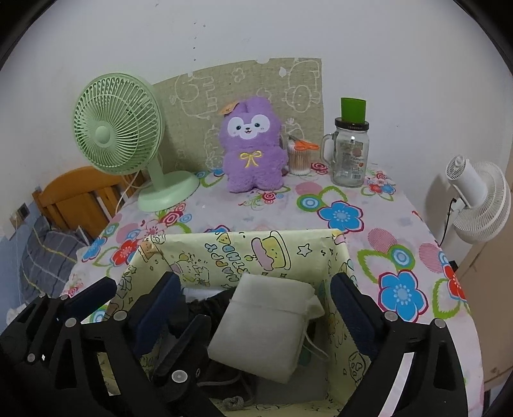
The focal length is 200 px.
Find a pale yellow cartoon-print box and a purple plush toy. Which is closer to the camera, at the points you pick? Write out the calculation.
Pale yellow cartoon-print box: at (240, 250), depth ≈ 17.8 cm
Purple plush toy: at (252, 148), depth ≈ 37.4 cm
Comparison: 17.8 < 37.4
Answer: pale yellow cartoon-print box
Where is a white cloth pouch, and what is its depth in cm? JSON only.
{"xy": [266, 324], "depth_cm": 13.6}
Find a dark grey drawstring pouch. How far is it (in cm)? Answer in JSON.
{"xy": [208, 305], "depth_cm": 18.3}
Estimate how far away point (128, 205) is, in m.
0.454
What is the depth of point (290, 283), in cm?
16.1
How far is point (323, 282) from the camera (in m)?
0.177
